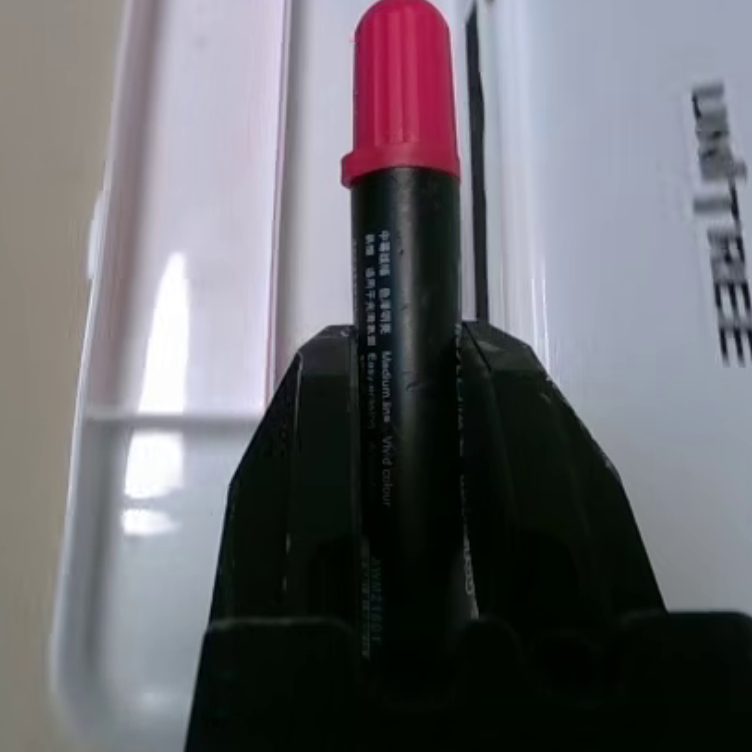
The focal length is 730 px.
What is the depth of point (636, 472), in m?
0.136
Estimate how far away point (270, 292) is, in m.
0.170
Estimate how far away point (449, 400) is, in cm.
11.1
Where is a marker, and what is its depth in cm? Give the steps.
Position in the image: (403, 159)
Endpoints: (358, 337), (456, 336)
Apparent size = √((456 - 358)² + (337 - 336)²) = 98 px
True size ≈ 1.5 cm
Depth = focal length × true size / apparent size = 730 × 1.5 / 98 = 11.2 cm
